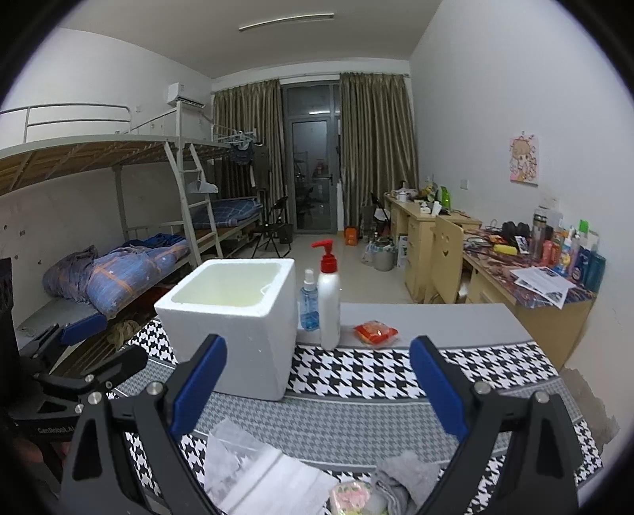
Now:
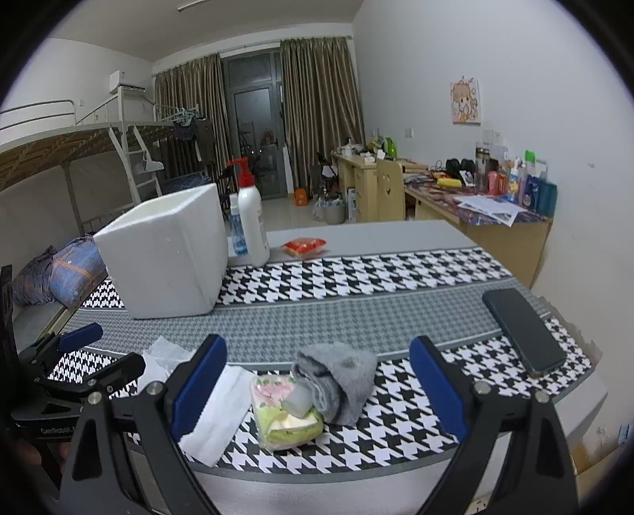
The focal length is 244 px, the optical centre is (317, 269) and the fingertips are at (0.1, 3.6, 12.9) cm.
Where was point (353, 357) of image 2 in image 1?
[423, 472]
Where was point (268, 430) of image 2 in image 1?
out of view
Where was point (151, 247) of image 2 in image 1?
[227, 338]
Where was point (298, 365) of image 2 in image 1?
[378, 480]
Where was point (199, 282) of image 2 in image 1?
[276, 375]
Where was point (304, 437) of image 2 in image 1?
out of view
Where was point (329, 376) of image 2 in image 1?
[401, 487]
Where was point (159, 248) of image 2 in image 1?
[237, 342]
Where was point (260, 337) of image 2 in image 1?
[335, 436]
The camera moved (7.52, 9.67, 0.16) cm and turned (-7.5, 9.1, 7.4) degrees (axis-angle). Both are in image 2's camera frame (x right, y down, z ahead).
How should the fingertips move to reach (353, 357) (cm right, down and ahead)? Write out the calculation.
In image 1: (423, 472)
Lens distortion: too large to triangulate
Depth ≈ 21.2 cm
Right of the camera ≈ 3.3 cm
Down from the camera ≈ 8.0 cm
Offset = (right, down, depth) - fingertips = (3.3, 8.0, 21.2) - (0.1, 3.6, 12.9) = (3.2, 4.4, 8.3) cm
Between the fingers? no
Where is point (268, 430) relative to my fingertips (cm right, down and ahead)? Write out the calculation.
In image 1: out of view, so can't triangulate
Depth ≈ 16.1 cm
Right of the camera ≈ -3.9 cm
Down from the camera ≈ 12.8 cm
Offset = (right, down, depth) - fingertips = (-3.9, 12.8, 16.1) - (0.1, 3.6, 12.9) = (-4.0, 9.2, 3.2) cm
Between the fingers? no
